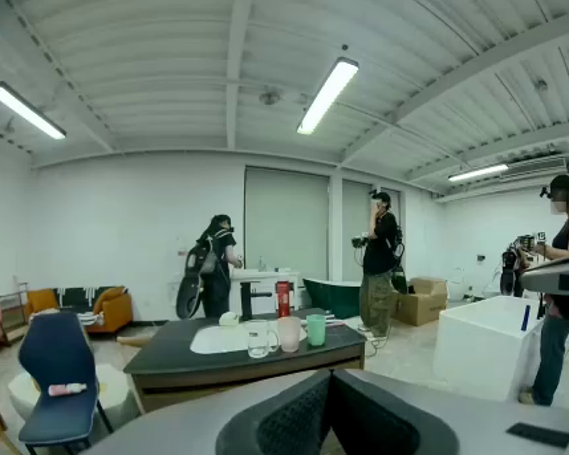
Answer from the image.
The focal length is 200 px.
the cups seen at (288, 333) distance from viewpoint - 0.57m.
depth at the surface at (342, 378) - 0.08m.
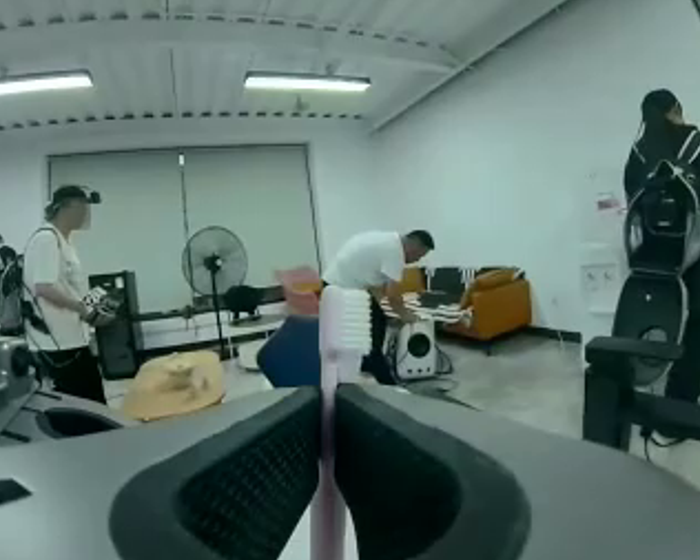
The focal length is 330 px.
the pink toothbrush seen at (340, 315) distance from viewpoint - 0.12m.
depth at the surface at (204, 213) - 3.91m.
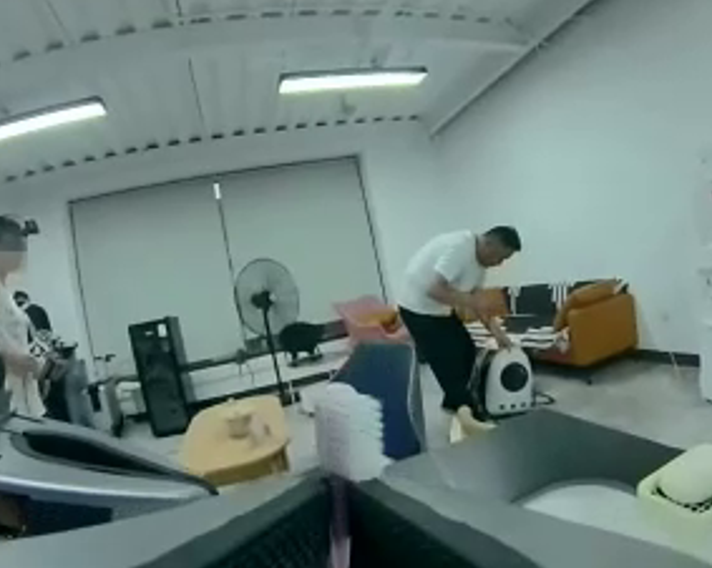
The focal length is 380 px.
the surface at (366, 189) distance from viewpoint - 4.42m.
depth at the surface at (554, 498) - 0.37m.
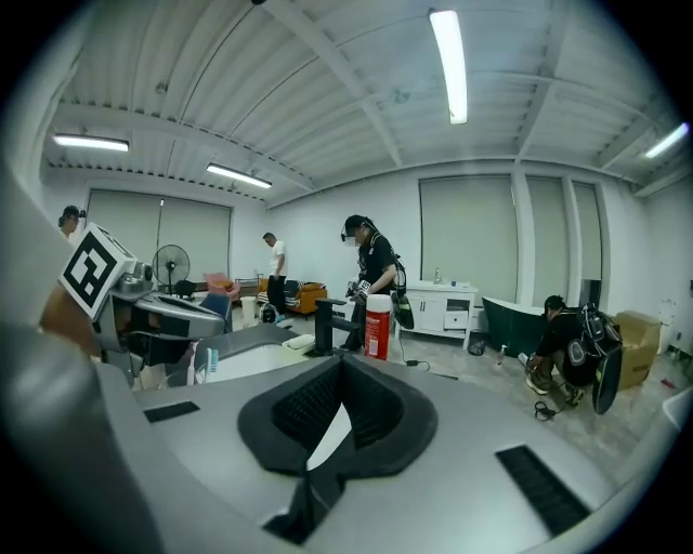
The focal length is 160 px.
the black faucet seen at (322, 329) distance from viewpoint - 0.49m.
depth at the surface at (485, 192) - 1.94m.
